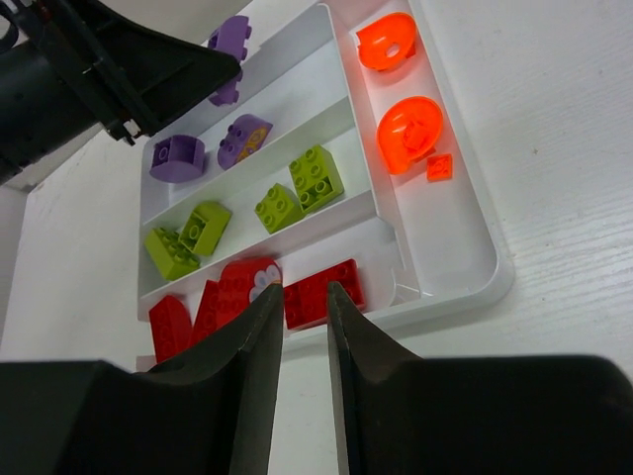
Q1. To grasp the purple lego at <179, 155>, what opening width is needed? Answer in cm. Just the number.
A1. 5.6

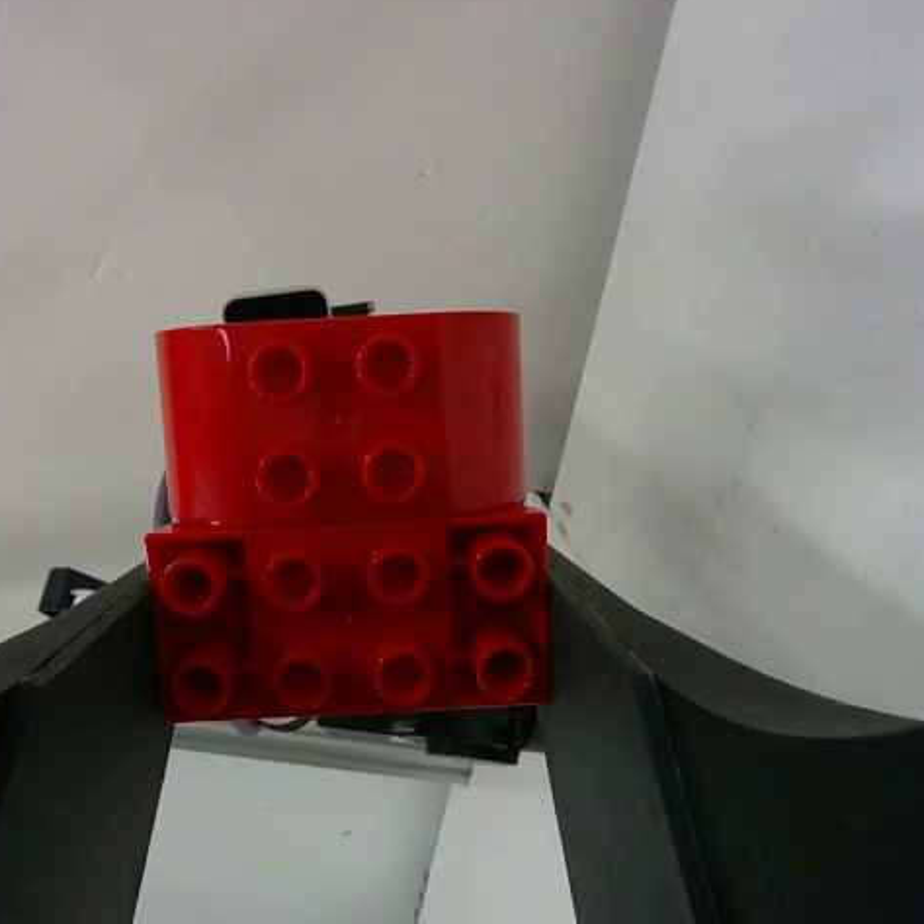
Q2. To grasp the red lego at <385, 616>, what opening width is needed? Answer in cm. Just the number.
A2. 3.0

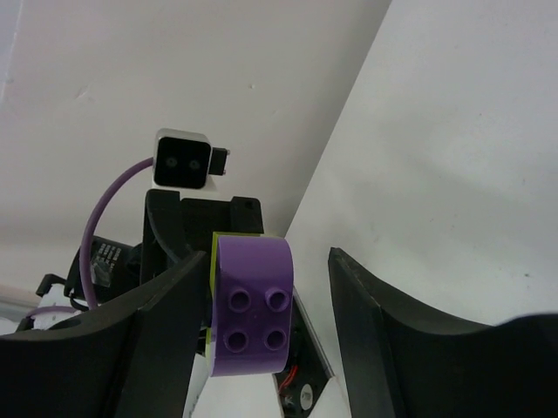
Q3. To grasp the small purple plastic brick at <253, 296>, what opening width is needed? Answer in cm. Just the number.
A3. 3.3

